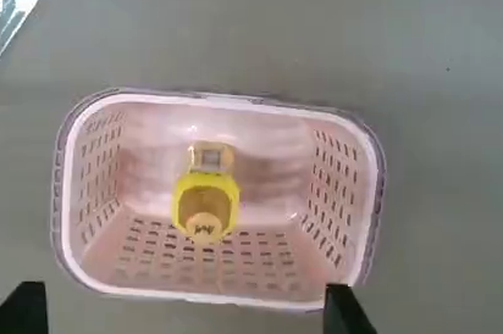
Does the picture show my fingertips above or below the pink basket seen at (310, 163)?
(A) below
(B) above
(A) below
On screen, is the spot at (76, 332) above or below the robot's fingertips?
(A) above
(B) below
(B) below
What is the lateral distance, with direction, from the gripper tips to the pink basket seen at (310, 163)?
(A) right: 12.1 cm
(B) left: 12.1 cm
(A) right: 12.1 cm
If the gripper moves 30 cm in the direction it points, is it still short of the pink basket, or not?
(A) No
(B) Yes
(B) Yes
